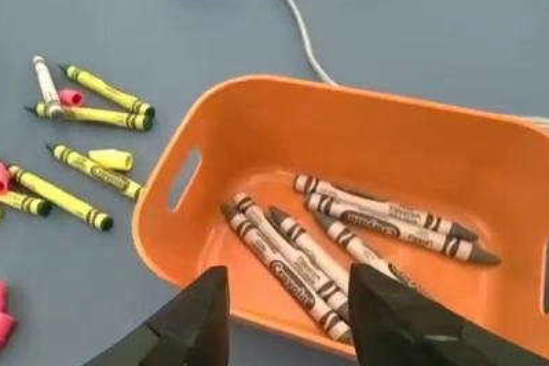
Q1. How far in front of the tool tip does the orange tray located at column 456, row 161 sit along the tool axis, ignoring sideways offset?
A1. 9.9 centimeters

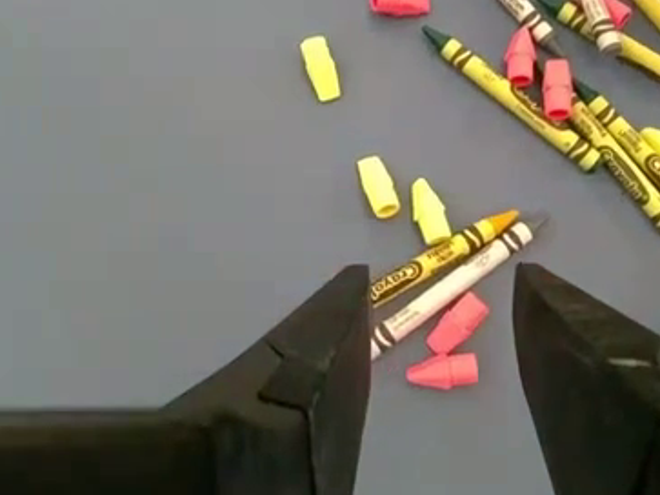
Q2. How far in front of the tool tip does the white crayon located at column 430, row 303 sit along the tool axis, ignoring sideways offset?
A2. 9.4 centimeters

